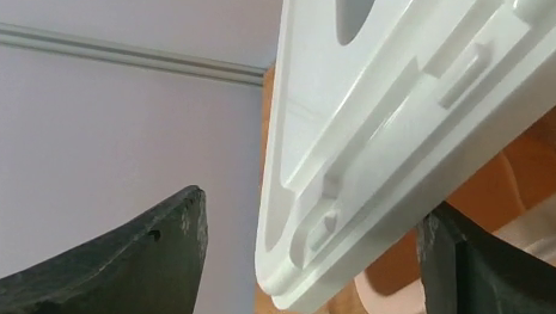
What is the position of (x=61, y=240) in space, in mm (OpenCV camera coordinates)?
(-353, 137, 891)

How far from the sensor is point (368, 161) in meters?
0.139

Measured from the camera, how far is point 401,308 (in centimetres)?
19.6

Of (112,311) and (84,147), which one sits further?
(84,147)

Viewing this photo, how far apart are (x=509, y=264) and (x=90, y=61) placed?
3.192 ft

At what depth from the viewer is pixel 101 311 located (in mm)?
85

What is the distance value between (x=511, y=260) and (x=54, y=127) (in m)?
0.937

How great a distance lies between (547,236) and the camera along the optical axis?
0.136 m

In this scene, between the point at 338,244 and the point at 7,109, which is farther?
the point at 7,109

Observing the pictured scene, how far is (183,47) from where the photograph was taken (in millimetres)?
949

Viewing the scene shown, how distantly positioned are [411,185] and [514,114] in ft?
0.103

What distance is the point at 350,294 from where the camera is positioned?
0.556 metres

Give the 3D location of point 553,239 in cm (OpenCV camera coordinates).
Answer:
(7.6, 2.3, 13.5)

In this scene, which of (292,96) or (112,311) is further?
(292,96)

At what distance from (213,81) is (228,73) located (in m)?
0.035

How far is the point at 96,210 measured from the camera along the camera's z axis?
915mm

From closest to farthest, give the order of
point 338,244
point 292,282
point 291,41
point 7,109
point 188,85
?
point 338,244 → point 292,282 → point 291,41 → point 7,109 → point 188,85

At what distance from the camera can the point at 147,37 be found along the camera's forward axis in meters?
0.917

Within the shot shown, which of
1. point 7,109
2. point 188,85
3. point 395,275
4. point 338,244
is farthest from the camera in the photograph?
point 188,85

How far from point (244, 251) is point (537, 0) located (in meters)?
0.919

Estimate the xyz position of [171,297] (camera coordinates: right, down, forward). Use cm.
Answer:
(-2.4, 3.2, 12.0)

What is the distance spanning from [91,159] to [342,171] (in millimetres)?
846

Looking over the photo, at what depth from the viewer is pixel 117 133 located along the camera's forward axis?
95.1cm
